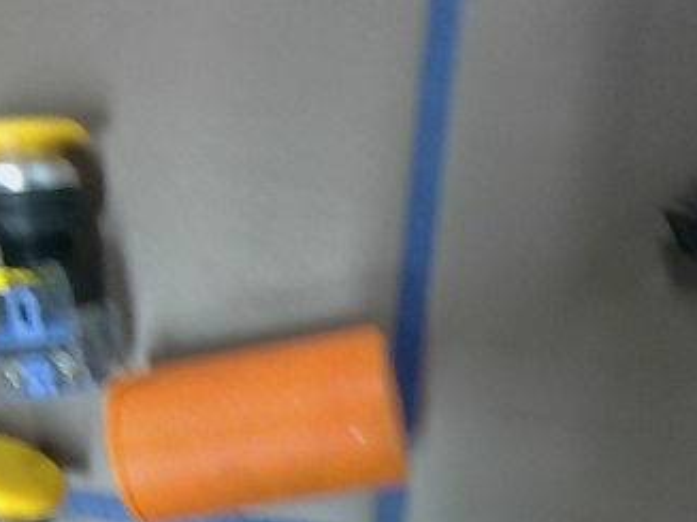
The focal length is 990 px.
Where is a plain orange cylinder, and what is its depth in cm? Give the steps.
Position in the image: (290, 420)
Edge pixels: (107, 449), (399, 402)
Size in pixels = sqrt((399 - 107)^2 + (449 - 402)^2) = 296 px
Physical size ≈ 8.4 cm
Distance = focal length * physical size / size in pixels = 990 * 8.4 / 296 = 28.1 cm
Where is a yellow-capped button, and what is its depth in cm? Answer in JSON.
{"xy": [1, 476], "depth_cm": 29.7}
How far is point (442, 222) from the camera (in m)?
0.307
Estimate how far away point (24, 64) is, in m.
0.304
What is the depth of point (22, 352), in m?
0.283
